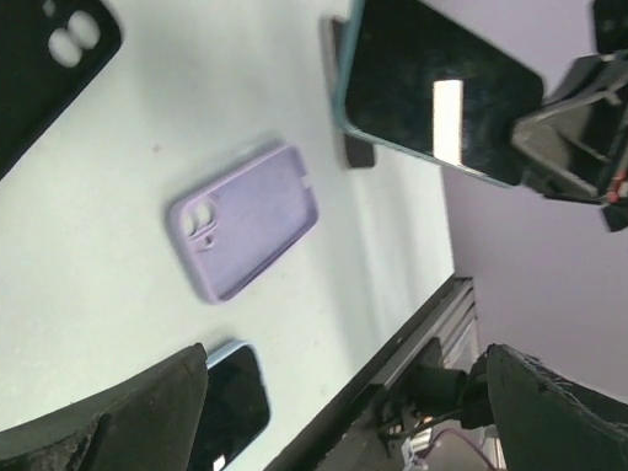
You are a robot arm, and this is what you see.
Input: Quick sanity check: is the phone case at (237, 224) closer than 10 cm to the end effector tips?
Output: no
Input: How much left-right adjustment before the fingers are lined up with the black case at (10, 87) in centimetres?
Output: left: 15.4 cm
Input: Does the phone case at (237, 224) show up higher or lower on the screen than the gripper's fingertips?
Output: higher
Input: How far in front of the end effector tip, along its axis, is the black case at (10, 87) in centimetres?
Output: 13.1 cm
